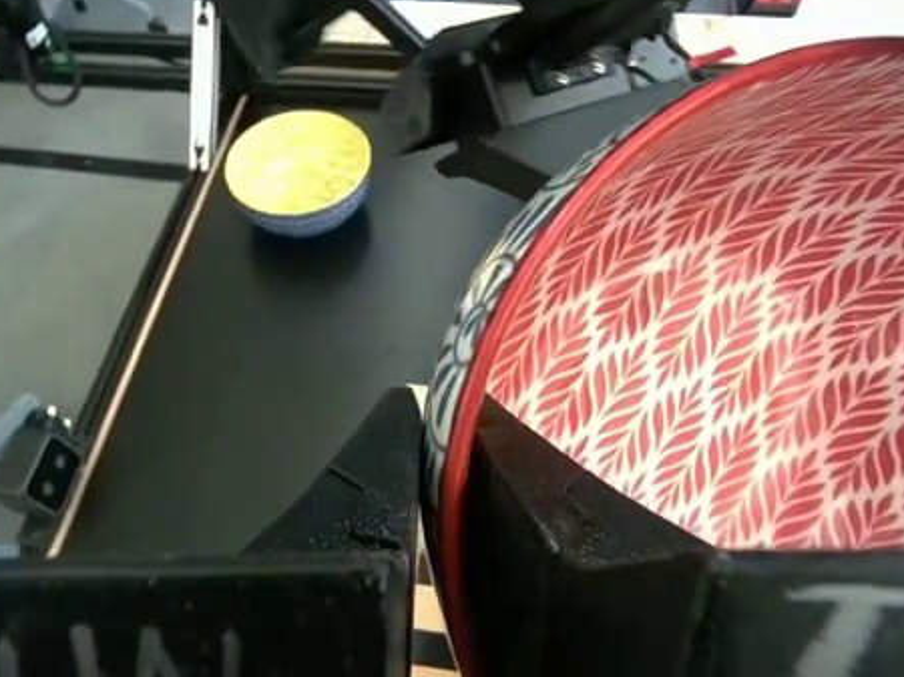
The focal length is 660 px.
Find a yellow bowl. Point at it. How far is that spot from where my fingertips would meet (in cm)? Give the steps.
Where the fingertips would meet: at (452, 425), depth ≈ 10.9 cm
Yellow bowl: at (300, 171), depth ≈ 54.8 cm
Forward = object depth - fingertip depth = 54.8 - 10.9 = 43.9 cm
Right of the fingertips ≈ -8.5 cm
Down from the fingertips ≈ -13.8 cm
Total distance = √(forward² + right² + down²) = √(43.9² + (-8.5)² + (-13.8)²) = 46.8 cm
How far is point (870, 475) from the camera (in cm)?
13.6
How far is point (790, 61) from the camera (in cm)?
9.0
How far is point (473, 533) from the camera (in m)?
0.084
